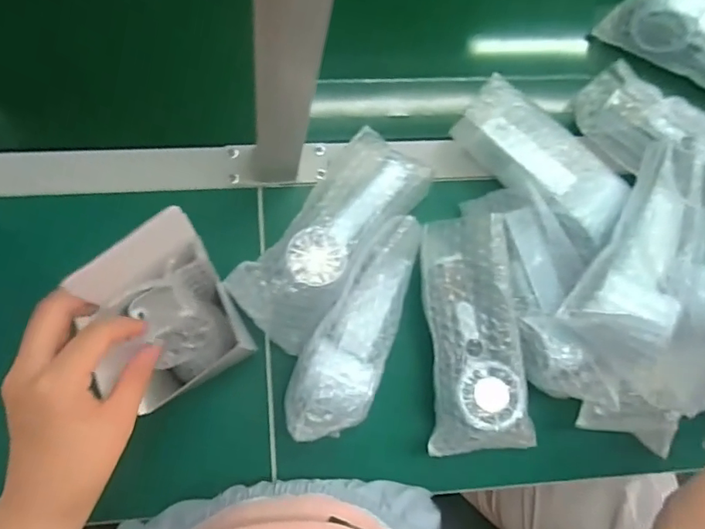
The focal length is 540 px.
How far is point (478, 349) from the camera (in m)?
0.43
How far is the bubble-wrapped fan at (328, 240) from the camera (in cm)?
48.4
